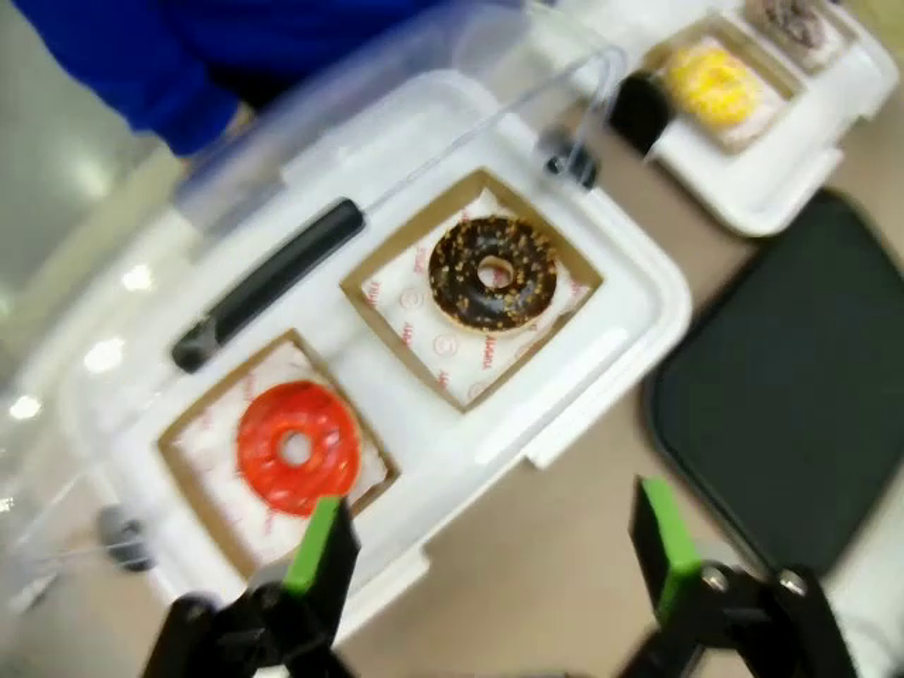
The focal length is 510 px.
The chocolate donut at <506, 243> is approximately 8.9 cm in width.
